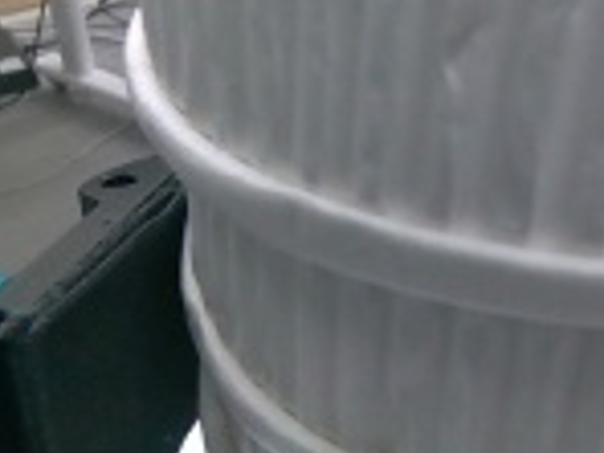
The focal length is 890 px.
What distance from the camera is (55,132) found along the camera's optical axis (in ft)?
6.43

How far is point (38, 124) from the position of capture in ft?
6.58

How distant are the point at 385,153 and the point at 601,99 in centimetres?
1.0

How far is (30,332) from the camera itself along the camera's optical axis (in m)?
0.07

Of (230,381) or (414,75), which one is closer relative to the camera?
(414,75)

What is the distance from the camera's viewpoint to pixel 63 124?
199.3 cm

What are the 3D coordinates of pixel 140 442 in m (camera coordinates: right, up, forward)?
(-0.014, -0.019, 0.086)

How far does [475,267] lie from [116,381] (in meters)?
0.05

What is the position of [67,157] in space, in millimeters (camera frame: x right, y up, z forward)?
(-440, 138, 1864)

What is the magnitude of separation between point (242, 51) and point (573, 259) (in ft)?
0.06

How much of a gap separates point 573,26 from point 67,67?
208.4 cm

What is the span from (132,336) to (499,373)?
0.05m

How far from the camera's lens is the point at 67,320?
0.246 ft

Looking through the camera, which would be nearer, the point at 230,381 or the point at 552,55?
the point at 552,55

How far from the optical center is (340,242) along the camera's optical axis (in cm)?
4.4

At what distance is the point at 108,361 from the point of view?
81 millimetres

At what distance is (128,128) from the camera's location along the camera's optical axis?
1.94 metres

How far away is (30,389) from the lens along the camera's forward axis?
0.07 m

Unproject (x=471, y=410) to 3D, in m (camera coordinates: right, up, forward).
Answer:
(0.009, -0.010, 0.046)
